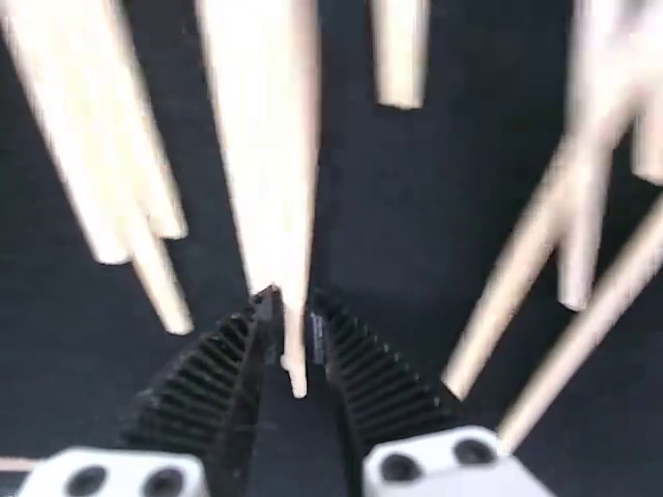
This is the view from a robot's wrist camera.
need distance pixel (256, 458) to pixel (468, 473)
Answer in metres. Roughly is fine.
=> Approximately 0.09 metres.
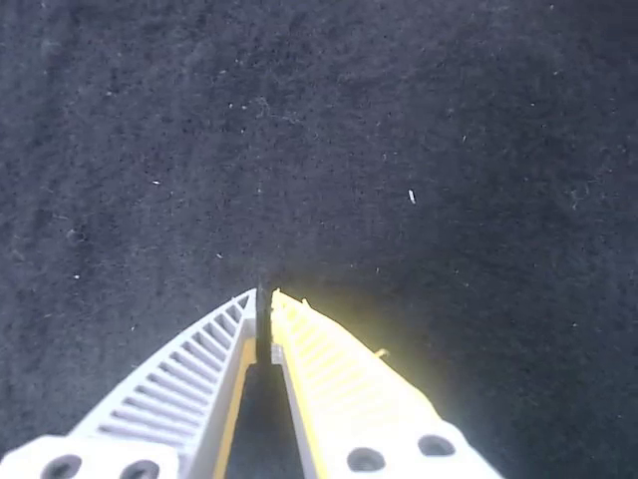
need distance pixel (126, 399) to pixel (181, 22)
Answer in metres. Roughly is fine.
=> Approximately 0.11 metres.
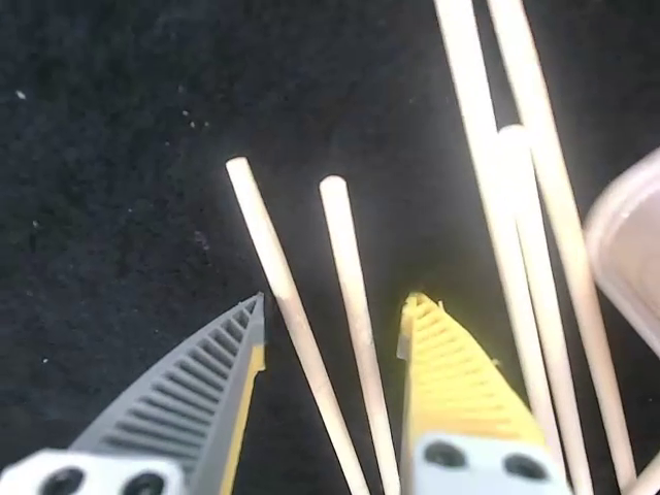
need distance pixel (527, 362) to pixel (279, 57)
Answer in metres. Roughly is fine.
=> Approximately 0.11 metres.
